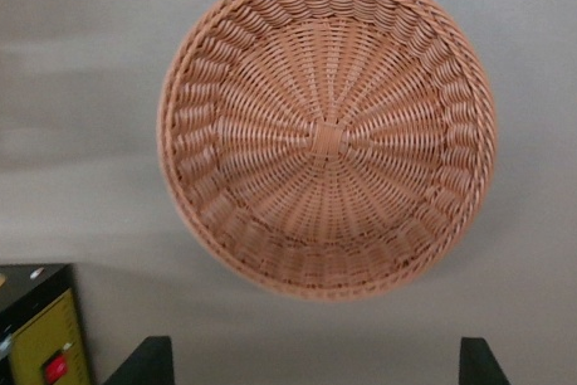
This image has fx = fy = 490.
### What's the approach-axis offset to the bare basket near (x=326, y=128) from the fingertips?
31.3 centimeters

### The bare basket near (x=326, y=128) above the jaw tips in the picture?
yes

